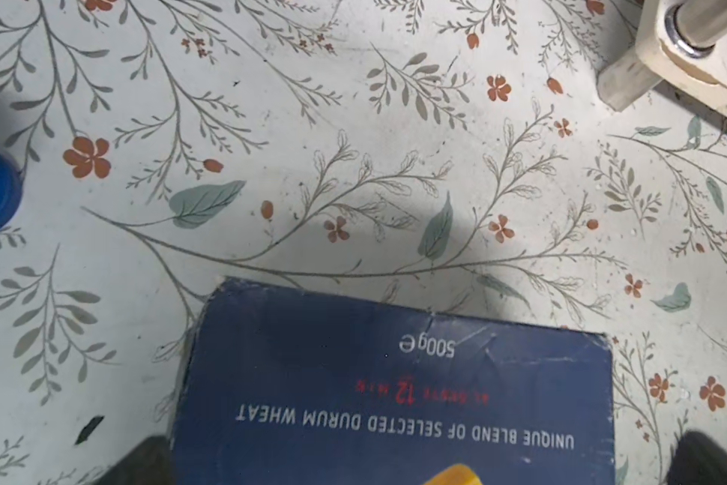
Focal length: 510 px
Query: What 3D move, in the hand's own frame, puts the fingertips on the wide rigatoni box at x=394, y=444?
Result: 0.007 m to the left / 0.049 m down / 0.042 m forward
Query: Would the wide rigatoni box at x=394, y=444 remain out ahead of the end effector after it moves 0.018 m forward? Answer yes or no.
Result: yes
